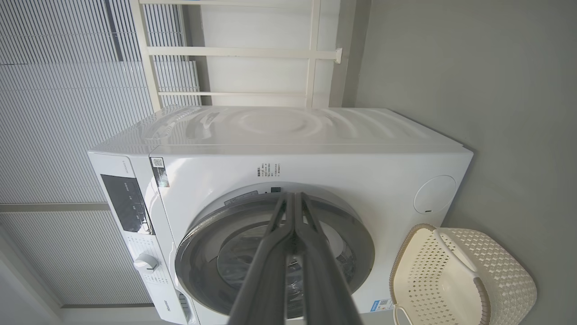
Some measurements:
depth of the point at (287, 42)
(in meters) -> ~1.062 m
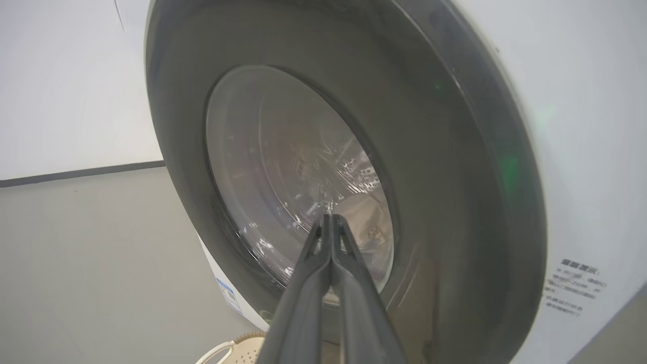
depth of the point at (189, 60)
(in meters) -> ~0.209 m
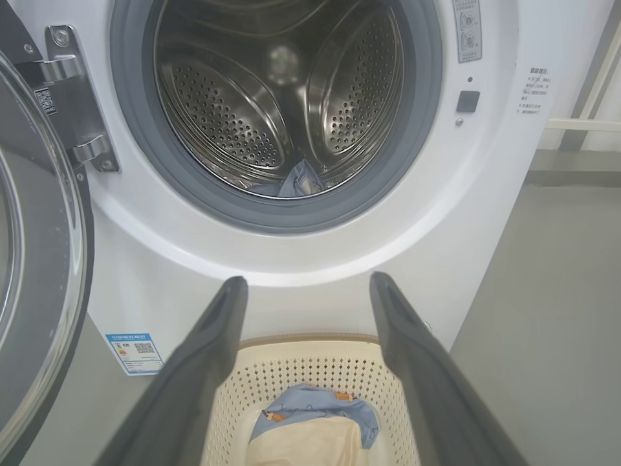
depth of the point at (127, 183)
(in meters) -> ~0.350 m
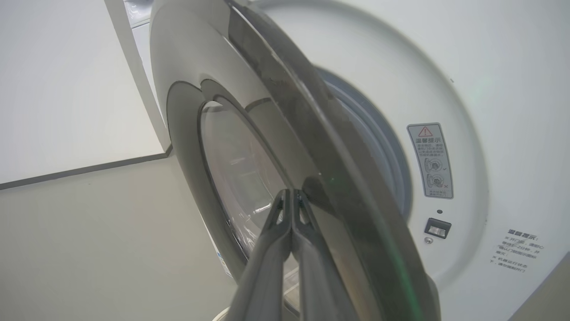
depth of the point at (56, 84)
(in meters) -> ~1.179 m
